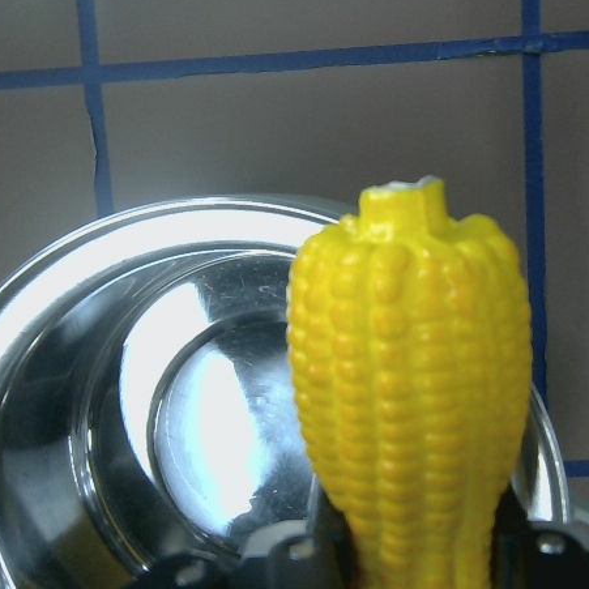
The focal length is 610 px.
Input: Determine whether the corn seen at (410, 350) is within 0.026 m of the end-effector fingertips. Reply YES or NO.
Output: NO.
